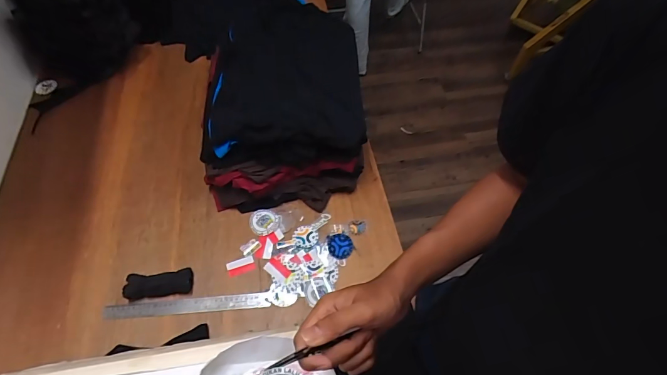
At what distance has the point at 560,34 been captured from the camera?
2.058m

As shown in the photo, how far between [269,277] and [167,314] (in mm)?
205

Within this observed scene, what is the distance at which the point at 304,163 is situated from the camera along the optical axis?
31.74 inches

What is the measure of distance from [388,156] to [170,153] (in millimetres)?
1212

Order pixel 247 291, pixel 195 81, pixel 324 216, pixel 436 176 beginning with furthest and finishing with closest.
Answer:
pixel 436 176
pixel 195 81
pixel 324 216
pixel 247 291

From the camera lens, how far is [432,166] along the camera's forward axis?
6.258 feet

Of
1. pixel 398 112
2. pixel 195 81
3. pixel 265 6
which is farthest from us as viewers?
pixel 398 112

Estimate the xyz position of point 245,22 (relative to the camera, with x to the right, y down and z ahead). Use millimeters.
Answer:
(-243, -455, 1027)

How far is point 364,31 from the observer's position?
212.8cm

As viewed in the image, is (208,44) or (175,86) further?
(208,44)

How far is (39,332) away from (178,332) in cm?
27.3

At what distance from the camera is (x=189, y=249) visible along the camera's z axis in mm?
790

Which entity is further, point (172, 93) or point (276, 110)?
point (172, 93)

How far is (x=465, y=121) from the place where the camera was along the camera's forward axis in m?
2.085

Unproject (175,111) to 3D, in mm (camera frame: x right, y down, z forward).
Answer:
(-436, -211, 1028)

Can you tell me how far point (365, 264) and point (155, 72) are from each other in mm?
798

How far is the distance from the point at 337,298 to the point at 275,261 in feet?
1.397

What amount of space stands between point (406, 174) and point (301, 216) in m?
1.124

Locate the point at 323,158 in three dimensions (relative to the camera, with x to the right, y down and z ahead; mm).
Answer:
(-22, -61, 802)

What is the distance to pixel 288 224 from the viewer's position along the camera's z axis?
32.98 inches

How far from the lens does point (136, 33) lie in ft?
3.532

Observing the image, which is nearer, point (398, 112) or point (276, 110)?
point (276, 110)

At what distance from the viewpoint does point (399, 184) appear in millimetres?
1840
